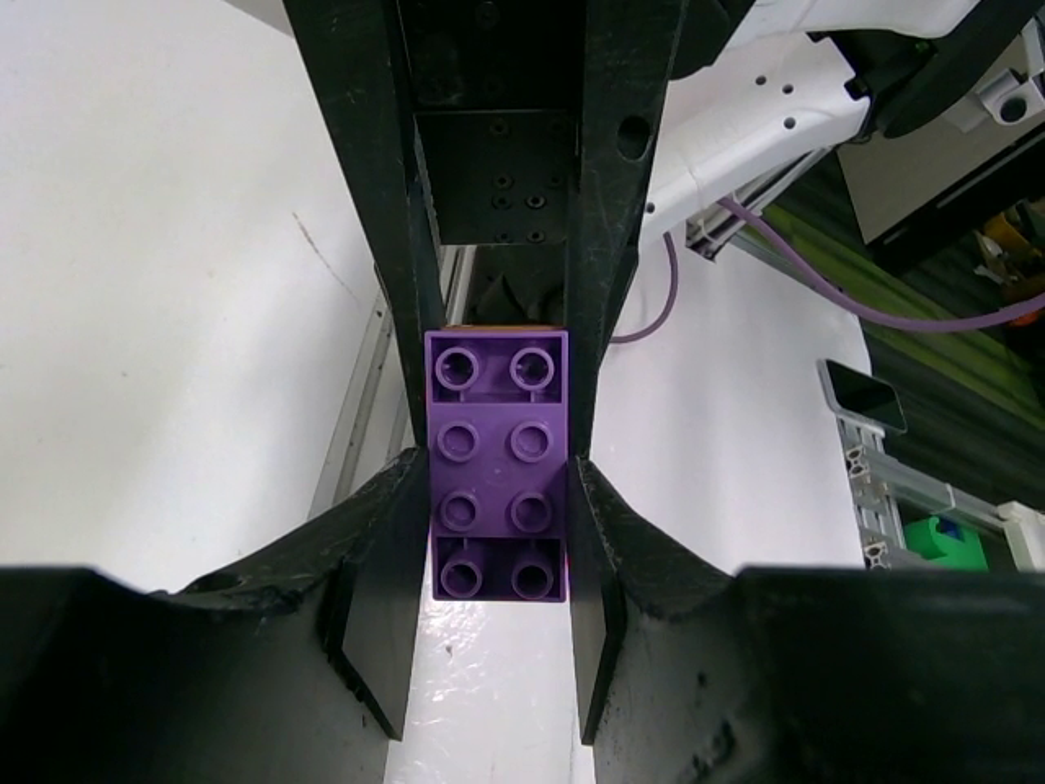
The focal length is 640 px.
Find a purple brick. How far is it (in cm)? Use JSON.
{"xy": [495, 383], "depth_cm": 14.6}
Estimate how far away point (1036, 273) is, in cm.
397.1
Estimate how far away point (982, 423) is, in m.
3.021
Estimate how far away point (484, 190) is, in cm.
18.2
